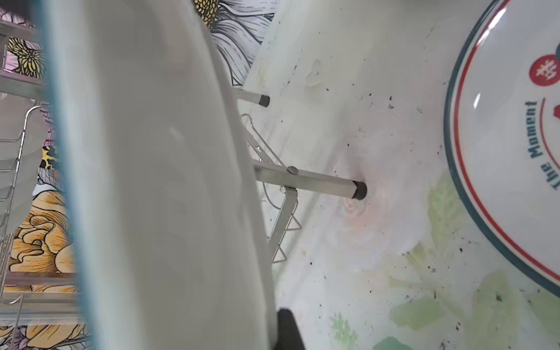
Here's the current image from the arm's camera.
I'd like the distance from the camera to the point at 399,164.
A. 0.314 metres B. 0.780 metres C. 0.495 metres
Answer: A.
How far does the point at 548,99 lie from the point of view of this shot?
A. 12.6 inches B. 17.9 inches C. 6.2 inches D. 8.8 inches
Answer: D.
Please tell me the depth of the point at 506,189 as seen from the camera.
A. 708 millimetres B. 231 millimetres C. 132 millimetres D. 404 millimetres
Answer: B.
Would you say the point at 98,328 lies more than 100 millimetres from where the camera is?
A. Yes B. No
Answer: B.
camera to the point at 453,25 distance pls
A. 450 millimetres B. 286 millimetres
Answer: B.
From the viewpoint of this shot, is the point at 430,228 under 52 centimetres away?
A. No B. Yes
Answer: B.
